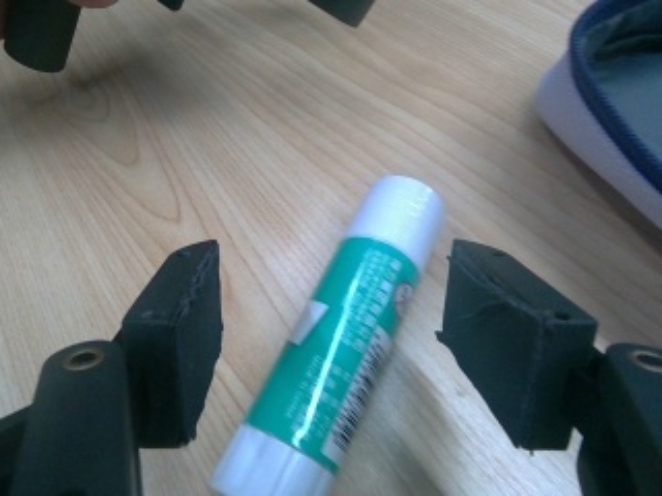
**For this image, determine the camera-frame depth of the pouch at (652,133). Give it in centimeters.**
15.9 cm

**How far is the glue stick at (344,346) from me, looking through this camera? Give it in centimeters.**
10.9 cm

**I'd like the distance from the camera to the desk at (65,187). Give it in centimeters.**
17.2 cm

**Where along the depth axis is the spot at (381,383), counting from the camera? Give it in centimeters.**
12.5 cm

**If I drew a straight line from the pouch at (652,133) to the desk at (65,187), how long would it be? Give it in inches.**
8.5 in

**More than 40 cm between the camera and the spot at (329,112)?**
no

